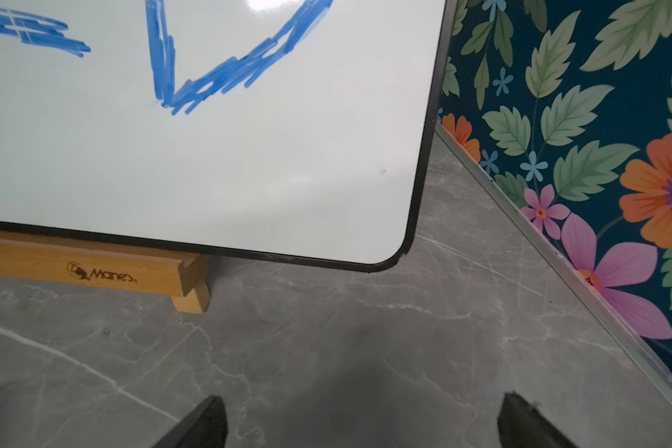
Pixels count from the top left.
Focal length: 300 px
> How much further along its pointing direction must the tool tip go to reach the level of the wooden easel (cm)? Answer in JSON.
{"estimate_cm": 8}
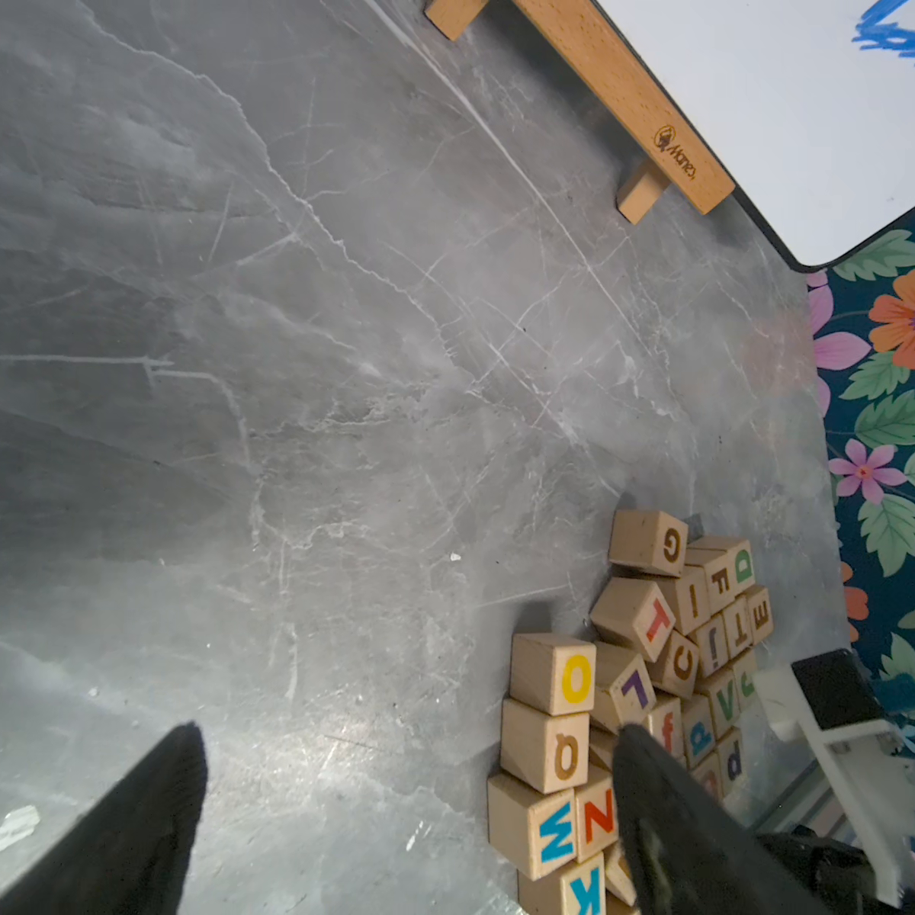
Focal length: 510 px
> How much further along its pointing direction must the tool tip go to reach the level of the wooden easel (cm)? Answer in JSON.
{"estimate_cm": 25}
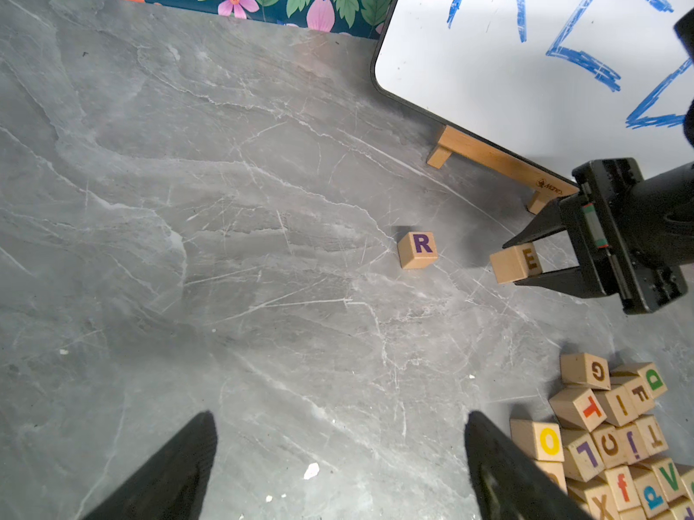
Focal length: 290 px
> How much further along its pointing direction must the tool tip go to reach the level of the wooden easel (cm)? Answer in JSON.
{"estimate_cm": 30}
